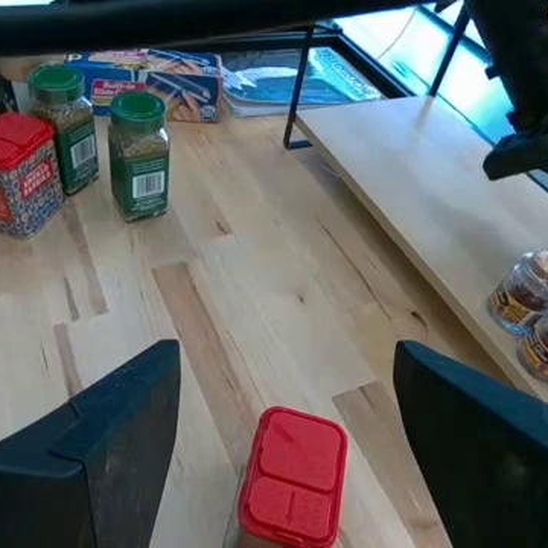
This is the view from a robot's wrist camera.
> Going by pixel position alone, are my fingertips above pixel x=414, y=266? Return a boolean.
false
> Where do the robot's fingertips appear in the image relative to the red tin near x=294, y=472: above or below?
above
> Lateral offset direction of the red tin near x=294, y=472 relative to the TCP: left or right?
right
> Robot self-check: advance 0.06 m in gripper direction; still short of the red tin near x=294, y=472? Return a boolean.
true
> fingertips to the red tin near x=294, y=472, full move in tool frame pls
right by 0.014 m, down by 0.120 m, forward by 0.097 m
